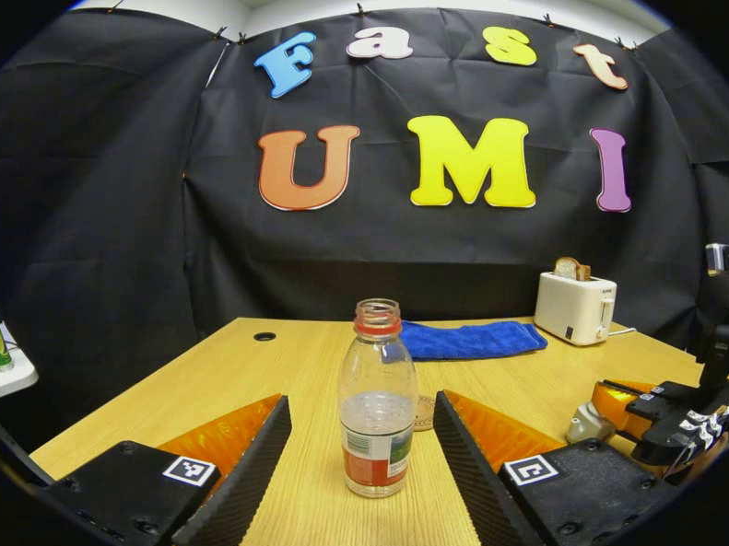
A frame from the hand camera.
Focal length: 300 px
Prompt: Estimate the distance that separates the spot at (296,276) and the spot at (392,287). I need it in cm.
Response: 25.5 cm

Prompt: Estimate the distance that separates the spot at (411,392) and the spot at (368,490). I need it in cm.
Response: 12.3 cm

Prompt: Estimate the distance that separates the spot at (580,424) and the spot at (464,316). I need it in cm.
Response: 55.6 cm

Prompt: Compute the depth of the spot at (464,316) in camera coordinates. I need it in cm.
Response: 75.2 cm

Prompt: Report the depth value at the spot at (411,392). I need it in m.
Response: 0.166 m

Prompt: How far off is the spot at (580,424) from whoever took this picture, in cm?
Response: 20.0 cm

